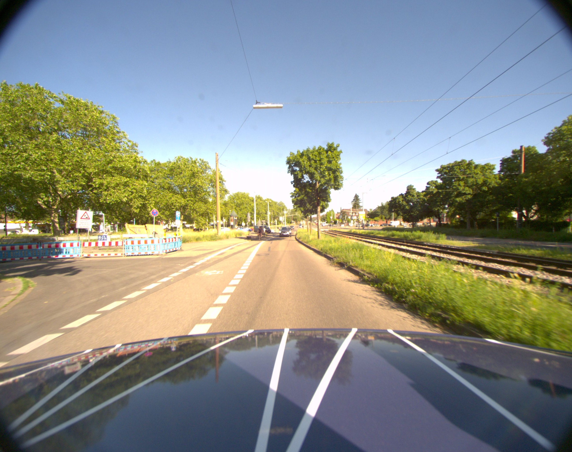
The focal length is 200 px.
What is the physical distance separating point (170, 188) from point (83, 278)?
126 feet

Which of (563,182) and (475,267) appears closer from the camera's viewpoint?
(475,267)

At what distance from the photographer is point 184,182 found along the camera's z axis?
37623 millimetres

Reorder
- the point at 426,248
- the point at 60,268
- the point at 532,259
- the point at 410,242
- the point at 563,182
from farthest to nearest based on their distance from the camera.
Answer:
1. the point at 563,182
2. the point at 410,242
3. the point at 426,248
4. the point at 60,268
5. the point at 532,259

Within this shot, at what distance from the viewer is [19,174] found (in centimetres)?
1582

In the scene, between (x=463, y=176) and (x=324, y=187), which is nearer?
(x=324, y=187)

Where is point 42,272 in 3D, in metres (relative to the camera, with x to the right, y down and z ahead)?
(-11.10, 1.99, 9.10)

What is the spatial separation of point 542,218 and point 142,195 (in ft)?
218

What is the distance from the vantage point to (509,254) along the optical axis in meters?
9.98

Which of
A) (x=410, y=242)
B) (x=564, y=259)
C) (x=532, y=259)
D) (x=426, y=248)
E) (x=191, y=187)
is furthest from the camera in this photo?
(x=191, y=187)

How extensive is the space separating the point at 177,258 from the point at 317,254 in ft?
26.4

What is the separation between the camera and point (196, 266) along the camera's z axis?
30.1 ft

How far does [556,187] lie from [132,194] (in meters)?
45.4

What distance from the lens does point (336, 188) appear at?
16107mm

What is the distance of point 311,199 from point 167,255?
40.1ft

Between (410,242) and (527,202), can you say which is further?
(527,202)

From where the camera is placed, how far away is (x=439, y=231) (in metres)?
34.4

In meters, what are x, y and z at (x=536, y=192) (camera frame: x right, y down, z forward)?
(25.23, -3.58, 20.31)

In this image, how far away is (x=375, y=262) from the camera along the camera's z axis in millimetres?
7036

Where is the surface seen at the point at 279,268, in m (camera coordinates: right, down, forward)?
(-0.31, 1.60, 8.01)

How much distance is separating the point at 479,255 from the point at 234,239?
904 inches

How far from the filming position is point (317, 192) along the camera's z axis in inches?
749

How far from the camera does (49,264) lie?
36.6 ft
